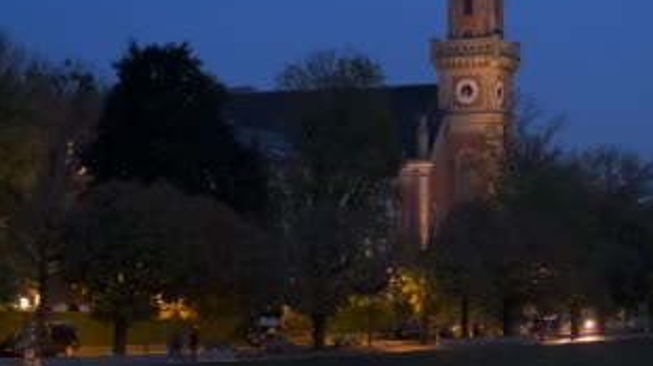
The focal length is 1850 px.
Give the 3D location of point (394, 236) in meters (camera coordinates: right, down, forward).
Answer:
(2.61, 2.05, 70.53)

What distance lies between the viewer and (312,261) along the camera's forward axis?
62.7 m

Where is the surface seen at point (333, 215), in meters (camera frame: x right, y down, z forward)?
(0.26, 1.14, 64.60)

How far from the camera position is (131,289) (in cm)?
5432

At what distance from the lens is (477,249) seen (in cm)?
7335

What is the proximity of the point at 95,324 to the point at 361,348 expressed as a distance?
31.4 feet

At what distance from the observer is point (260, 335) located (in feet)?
218

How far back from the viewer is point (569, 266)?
7771cm

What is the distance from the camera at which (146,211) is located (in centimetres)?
5383

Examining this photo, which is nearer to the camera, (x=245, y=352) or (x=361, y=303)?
(x=245, y=352)

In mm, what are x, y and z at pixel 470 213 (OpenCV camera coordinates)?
(5948, 1262, 76070)

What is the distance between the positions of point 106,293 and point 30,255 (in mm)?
3059

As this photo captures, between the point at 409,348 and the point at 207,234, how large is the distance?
11.1 m

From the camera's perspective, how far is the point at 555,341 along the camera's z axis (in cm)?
7139

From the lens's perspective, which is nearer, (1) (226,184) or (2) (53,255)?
(2) (53,255)

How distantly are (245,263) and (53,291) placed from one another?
18.9 meters

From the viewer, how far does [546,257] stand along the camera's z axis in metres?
76.1

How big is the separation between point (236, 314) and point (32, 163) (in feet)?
78.4

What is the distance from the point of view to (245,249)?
5622cm

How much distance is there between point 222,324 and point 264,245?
4.27m
